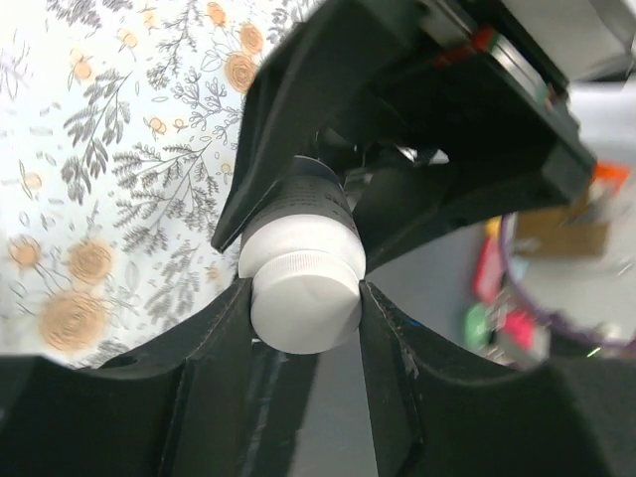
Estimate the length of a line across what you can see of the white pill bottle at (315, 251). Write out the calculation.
True span ≈ 4.7 cm
Endpoints: (239, 273), (359, 240)
Span in the image = √((359 - 239)² + (273 - 240)²) = 124 px
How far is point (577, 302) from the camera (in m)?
1.91
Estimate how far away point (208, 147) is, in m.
0.34
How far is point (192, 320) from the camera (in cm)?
10.1
